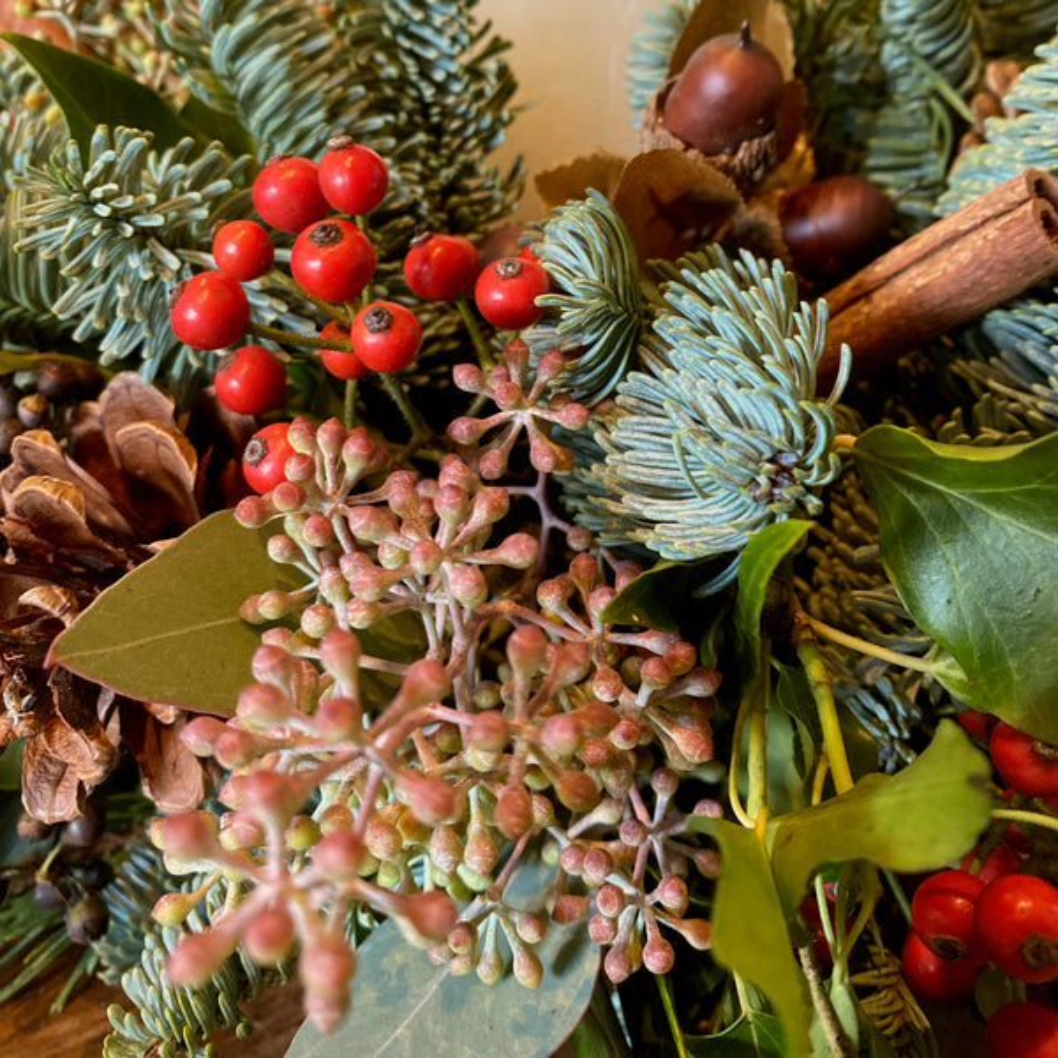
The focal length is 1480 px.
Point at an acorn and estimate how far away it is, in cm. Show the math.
Position in the image: (725, 94)
Edges: (683, 140), (766, 48)
Size in the image = √((766 − 683)² + (140 − 48)²) = 124 px
Physical size ≈ 2.2 cm
Depth = focal length × physical size ÷ size in the image = 1480 × 2.2 ÷ 124 = 26.3 cm
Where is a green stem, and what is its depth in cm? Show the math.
Position in the image: (822, 699)
Edges: (799, 607), (845, 790)
Size in the image = √((845 − 799)² + (790 − 607)²) = 189 px
Physical size ≈ 2.8 cm
Depth = focal length × physical size ÷ size in the image = 1480 × 2.8 ÷ 189 = 21.9 cm
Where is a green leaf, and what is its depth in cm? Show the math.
Position in the image: (457, 1005)
Edges: (302, 1027), (591, 988)
Size in the image = √((591 − 302)² + (1027 − 988)²) = 292 px
Physical size ≈ 4.2 cm
Depth = focal length × physical size ÷ size in the image = 1480 × 4.2 ÷ 292 = 21.3 cm
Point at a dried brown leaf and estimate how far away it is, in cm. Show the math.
Position in the image: (672, 201)
Edges: (614, 207), (739, 194)
Size in the image = √((739 − 614)² + (207 − 194)²) = 126 px
Physical size ≈ 2.2 cm
Depth = focal length × physical size ÷ size in the image = 1480 × 2.2 ÷ 126 = 25.8 cm
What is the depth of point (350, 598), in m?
0.203
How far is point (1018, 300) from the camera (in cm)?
24.3
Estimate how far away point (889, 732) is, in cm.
24.4
